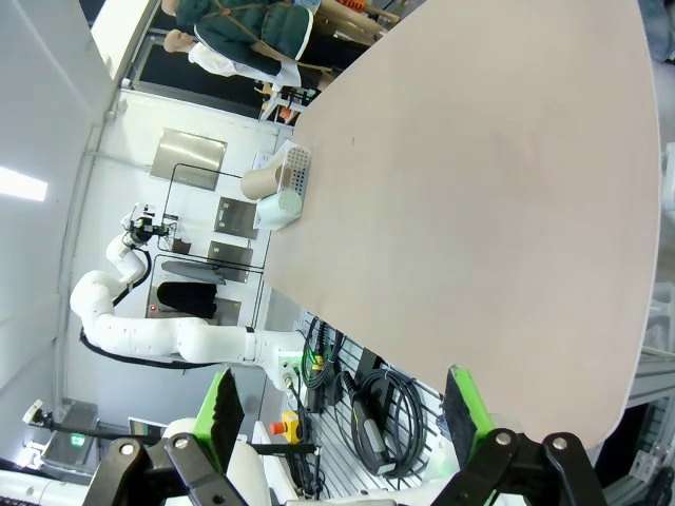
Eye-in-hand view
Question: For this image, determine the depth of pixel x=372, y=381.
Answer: 74cm or so.

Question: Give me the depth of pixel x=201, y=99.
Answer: I'd estimate 399cm.

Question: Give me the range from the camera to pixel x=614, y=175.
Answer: The depth is 23cm.

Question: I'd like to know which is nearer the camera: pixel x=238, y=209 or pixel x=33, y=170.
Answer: Pixel x=33, y=170.

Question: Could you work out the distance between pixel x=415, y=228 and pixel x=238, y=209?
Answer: It comes to 399cm.

